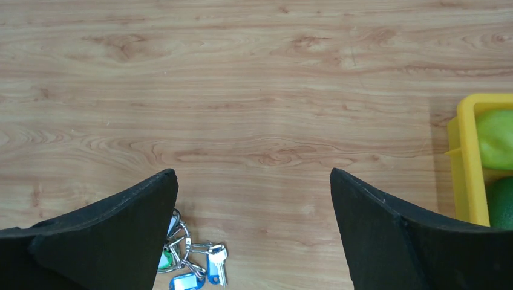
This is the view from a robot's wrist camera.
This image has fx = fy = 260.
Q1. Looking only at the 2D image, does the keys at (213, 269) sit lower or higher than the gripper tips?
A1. lower

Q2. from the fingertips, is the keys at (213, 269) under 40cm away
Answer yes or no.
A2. yes

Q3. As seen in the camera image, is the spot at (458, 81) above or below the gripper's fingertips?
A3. above

